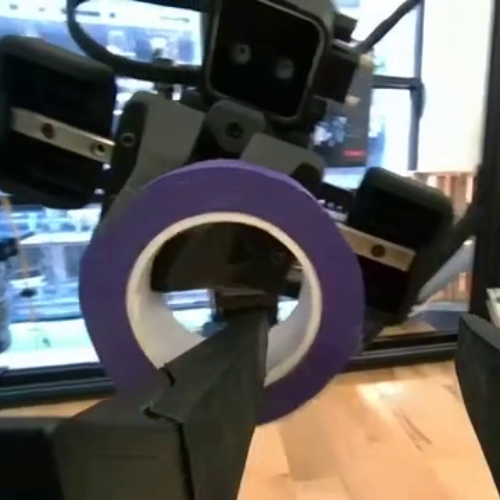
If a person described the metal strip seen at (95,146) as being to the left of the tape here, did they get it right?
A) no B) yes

B

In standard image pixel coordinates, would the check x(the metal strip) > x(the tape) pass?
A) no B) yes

A

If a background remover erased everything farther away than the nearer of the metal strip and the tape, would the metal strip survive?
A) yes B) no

B

